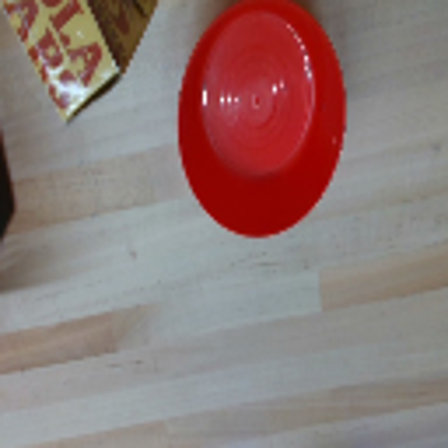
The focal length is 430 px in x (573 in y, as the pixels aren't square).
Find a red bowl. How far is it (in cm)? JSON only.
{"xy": [260, 106], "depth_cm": 33.6}
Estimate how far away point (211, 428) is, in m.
0.445
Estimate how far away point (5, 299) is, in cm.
39.5
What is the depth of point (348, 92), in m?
0.335
